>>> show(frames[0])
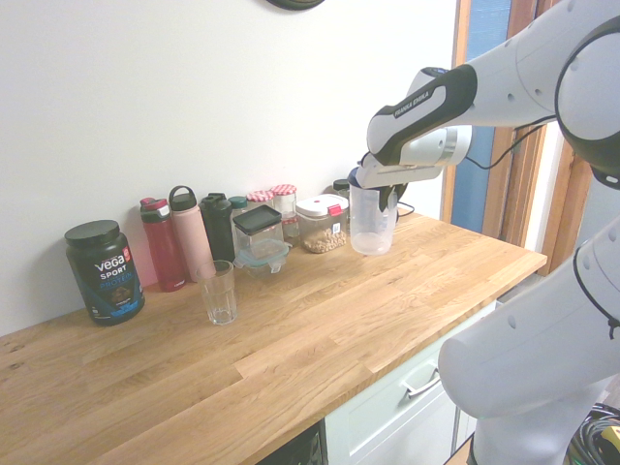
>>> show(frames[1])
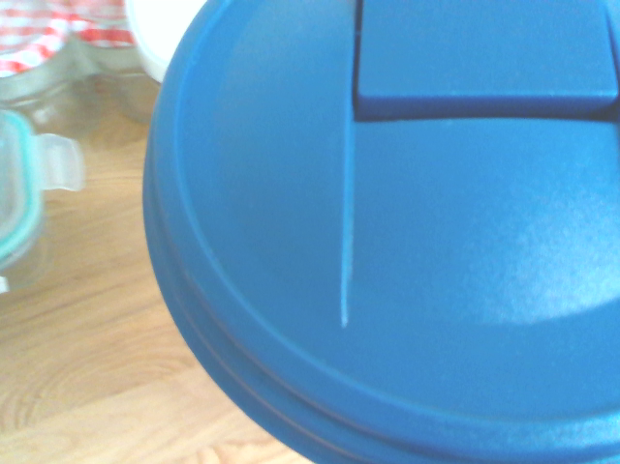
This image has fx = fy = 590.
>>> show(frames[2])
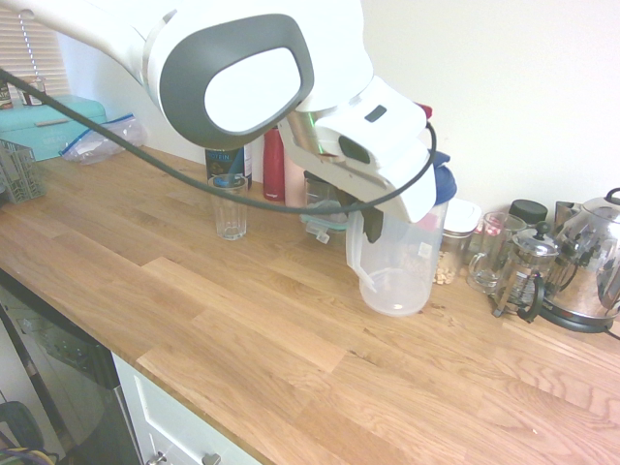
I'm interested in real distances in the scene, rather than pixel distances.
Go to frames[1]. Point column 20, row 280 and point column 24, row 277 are 4 mm apart.
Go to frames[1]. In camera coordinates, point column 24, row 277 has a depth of 408 mm.
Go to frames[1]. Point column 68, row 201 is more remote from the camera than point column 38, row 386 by 70 mm.
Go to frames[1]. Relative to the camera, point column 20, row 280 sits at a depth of 405 mm.
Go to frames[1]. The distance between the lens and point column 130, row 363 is 378 mm.
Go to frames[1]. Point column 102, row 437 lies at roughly 356 mm from the camera.
